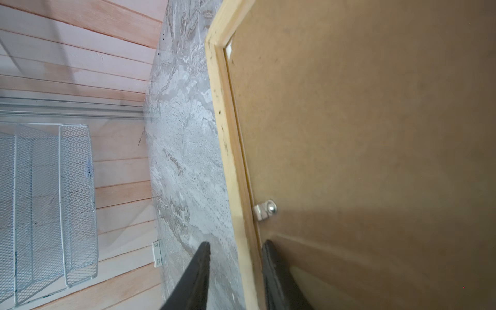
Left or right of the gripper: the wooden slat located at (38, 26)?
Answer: Should be left.
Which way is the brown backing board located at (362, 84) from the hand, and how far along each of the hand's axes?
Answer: Move 4.6 cm right, 8.0 cm up and 0.3 cm forward.
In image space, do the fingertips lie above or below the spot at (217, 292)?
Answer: In the photo, the fingertips are above the spot at (217, 292).
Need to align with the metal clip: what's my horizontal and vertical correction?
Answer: Slide 1.9 cm right and 1.4 cm up.
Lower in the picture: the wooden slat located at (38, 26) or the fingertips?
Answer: In the picture, the fingertips appear lower than the wooden slat located at (38, 26).
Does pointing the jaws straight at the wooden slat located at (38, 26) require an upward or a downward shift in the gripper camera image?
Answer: Up in the wrist-cam view.
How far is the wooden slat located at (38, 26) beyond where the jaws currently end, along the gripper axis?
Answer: Approx. 27.0 cm.
